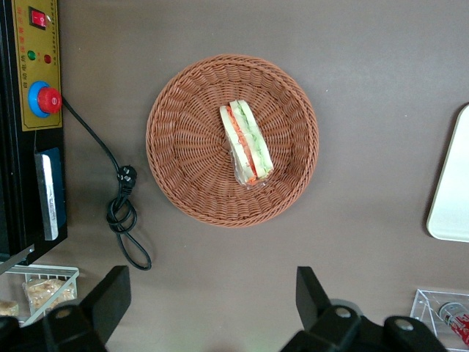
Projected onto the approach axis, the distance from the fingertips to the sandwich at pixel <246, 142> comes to 12 in.
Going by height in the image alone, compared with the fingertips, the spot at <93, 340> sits lower.
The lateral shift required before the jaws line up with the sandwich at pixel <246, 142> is 1 in to the right.
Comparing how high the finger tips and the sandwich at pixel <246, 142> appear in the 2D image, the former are lower.
